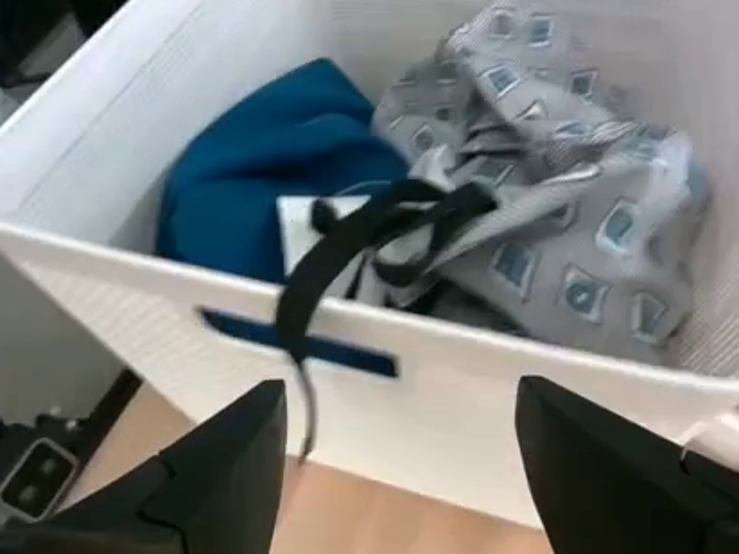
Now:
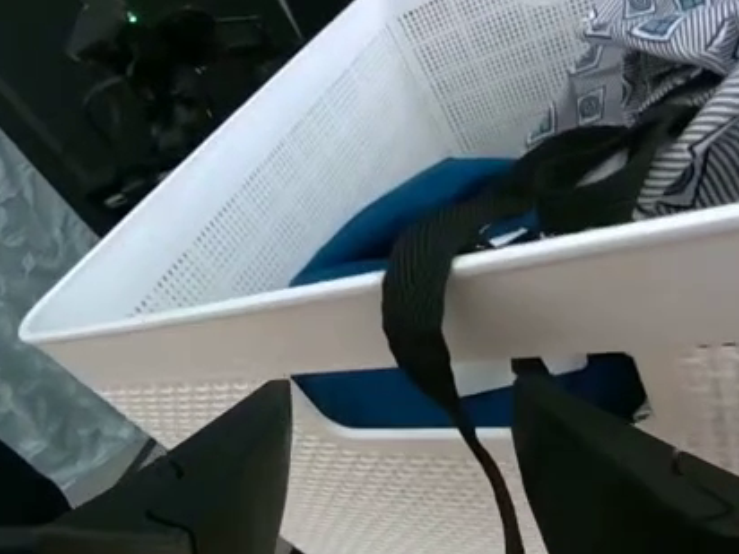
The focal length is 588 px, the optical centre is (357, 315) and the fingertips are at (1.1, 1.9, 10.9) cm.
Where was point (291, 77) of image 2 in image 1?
out of view
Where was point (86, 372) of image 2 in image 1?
[10, 248]
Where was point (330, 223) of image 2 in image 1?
[212, 105]
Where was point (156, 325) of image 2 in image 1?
[97, 255]
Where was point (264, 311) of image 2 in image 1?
[195, 281]
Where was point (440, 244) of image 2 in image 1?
[314, 289]
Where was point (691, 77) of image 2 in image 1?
[498, 148]
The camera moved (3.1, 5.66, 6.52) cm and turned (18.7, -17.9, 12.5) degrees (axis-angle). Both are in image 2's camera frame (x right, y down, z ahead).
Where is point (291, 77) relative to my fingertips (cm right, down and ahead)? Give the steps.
In image 1: out of view, so can't triangulate
Depth ≈ 32.4 cm
Right of the camera = (x - centre x) · depth / focal length = (291 - 357) · 32.4 / 588 = -3.6 cm
Down from the camera = (y - centre y) · depth / focal length = (77 - 315) · 32.4 / 588 = -13.1 cm
From the fingertips = (right, down, depth) - fingertips = (-3.6, -13.1, 32.4) - (1.1, 1.9, 10.9) = (-4.7, -15.0, 21.5) cm
Would closing now pinch that exact spot? no
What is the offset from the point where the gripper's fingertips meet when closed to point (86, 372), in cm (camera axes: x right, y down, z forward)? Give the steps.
In image 1: (10, 248)
Lens distortion: small
With the camera's turn undone = (10, 248) rotated by (-18.7, 17.9, -12.5) degrees = (232, 490)
Disparity in x = 232 - 86 = 146 px
Pixels from centre = 232 - 357 = -125 px
Depth = (focal length · move right - pixels from centre · move ahead) / disparity = (588 · 3.1 - (-125) · 6.52) / 146 = (1822.8 - (-815)) / 146 = 2637.8 / 146 = 18.1 cm
Right of the camera = (x - centre x) · depth / focal length = (86 - 357) · 18.1 / 588 = -8.3 cm
Down from the camera = (y - centre y) · depth / focal length = (372 - 315) · 18.1 / 588 = 1.8 cm
From the fingertips = (right, down, depth) - fingertips = (-8.3, 1.8, 18.1) - (1.1, 1.9, 10.9) = (-9.4, -0.1, 7.2) cm
Would closing now pinch that exact spot? no
